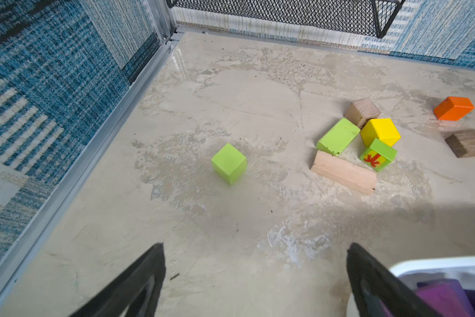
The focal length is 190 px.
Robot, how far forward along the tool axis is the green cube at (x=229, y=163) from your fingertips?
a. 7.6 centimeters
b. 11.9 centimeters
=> b.
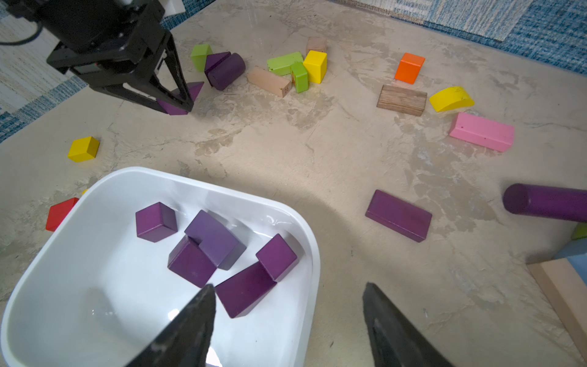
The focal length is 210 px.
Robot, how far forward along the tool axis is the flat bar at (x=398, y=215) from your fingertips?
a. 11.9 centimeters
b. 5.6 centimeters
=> a.
